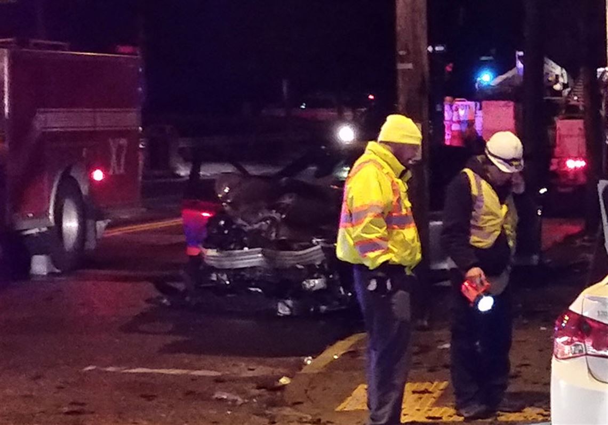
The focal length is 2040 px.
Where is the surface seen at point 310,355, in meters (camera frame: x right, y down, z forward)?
(0.05, 1.08, 15.42)

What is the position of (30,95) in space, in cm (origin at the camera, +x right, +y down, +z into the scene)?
(-293, -126, 2180)

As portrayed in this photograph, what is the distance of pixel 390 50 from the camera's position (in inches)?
2872

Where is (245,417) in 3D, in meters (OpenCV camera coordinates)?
(-0.36, 1.26, 12.48)

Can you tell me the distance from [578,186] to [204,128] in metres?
48.4

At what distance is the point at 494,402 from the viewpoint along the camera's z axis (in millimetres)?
11717

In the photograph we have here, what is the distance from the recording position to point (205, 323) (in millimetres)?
17500

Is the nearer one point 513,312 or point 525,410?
point 525,410

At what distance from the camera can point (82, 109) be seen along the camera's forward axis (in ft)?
77.4

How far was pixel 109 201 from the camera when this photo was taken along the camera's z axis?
25.0 meters

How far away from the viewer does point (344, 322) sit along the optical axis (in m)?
17.3

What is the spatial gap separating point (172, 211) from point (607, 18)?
2582 cm

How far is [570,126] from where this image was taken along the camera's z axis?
32196 mm

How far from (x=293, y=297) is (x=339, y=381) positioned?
343cm

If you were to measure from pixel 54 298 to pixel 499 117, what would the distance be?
21.5 m

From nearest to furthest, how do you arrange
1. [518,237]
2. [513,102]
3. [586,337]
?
[586,337], [518,237], [513,102]

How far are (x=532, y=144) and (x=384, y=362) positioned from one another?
1199cm

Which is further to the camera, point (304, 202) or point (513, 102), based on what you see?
point (513, 102)

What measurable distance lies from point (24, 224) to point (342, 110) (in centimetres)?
4227

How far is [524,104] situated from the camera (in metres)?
23.0

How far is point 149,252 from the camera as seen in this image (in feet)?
83.2

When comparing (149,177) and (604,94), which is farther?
(149,177)

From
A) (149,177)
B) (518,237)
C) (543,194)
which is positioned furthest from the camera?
(149,177)
